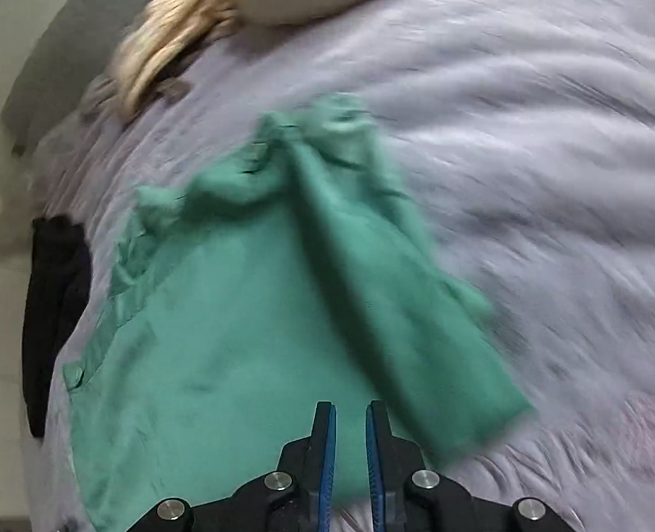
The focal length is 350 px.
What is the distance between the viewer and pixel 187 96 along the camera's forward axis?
509 mm

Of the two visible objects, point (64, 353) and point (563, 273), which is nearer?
point (563, 273)

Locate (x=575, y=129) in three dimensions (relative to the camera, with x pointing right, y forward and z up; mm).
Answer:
(150, 165, 93)

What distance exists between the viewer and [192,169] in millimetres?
383

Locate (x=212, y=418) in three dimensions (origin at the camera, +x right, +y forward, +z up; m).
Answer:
(-0.085, 0.226, -0.108)

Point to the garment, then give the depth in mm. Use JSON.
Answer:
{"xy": [221, 347], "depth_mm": 250}

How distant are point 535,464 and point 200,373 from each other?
0.238 metres

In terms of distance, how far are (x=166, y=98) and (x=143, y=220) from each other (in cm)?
35.2

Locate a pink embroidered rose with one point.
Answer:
(651, 438)

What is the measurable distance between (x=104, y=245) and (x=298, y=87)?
395 mm

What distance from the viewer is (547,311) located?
149mm

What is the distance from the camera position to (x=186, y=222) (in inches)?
12.36

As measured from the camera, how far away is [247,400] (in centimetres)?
21.8

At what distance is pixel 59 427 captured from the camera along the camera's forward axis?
41.6cm

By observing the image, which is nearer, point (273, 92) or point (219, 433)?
point (219, 433)

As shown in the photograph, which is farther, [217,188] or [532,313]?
[217,188]

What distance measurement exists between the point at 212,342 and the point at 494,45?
33.3 cm

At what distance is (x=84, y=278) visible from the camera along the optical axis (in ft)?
1.596

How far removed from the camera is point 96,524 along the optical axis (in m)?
0.298

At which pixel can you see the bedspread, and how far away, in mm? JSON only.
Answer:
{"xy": [611, 164], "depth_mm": 146}
